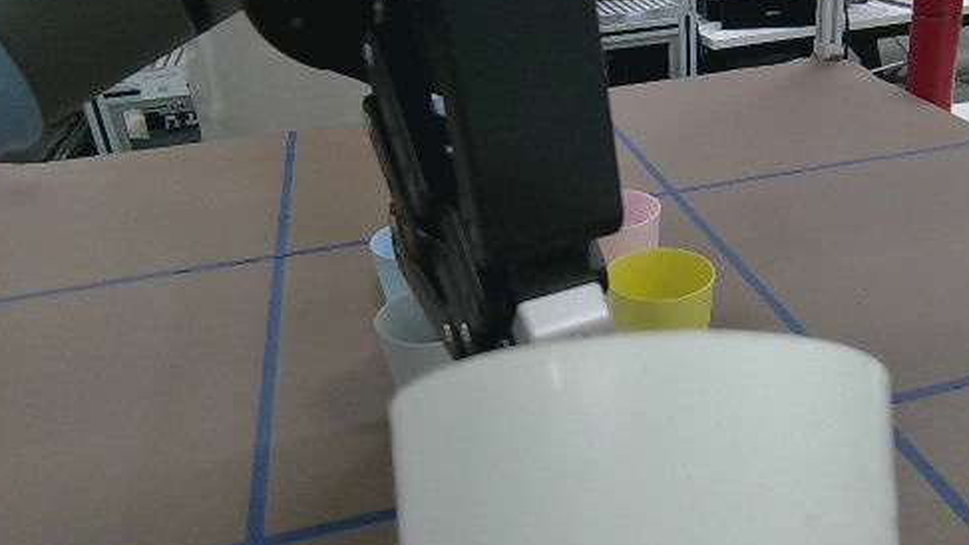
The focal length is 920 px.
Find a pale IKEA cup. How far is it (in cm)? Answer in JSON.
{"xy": [647, 520], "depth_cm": 12.8}
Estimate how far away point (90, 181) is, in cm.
110.0
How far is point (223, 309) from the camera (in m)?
0.80
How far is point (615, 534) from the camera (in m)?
0.13
